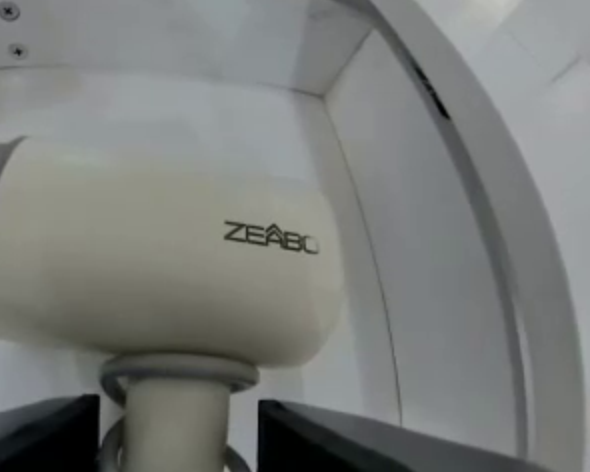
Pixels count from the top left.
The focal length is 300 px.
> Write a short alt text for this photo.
Cream ZEABO device near dark gripper fingers
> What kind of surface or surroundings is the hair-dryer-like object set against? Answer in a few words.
plain white panels
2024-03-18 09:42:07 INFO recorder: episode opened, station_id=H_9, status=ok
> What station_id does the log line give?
H_9
> Tell me the distance between the camera and the point near (141, 35).
The range from the camera to the point near (141, 35) is 17.1 centimetres.
> Please report the distance between the lens and the surface at (453, 317).
The distance from the camera to the surface at (453, 317) is 18.1 centimetres.
> From the camera, how far is the surface at (15, 11)?
The surface at (15, 11) is at a depth of 11.1 centimetres.
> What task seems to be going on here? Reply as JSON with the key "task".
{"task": "reaching for or handling a cream-coloured device by its handle"}
> Is the surface at (51, 277) further back in the scene than the surface at (221, 125)?
nope
